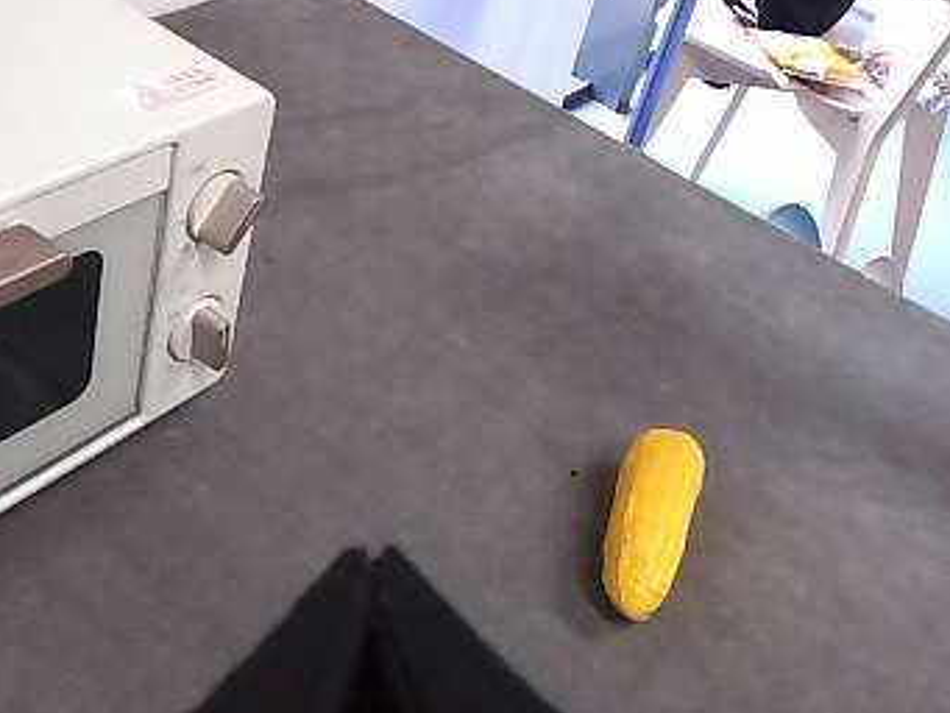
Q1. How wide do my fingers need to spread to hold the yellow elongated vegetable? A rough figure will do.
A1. 5 centimeters

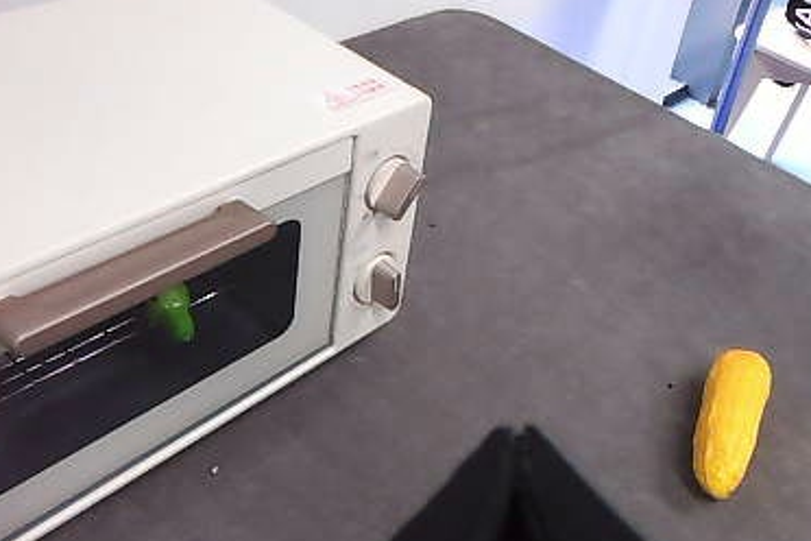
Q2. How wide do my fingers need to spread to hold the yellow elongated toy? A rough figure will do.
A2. 4 centimeters

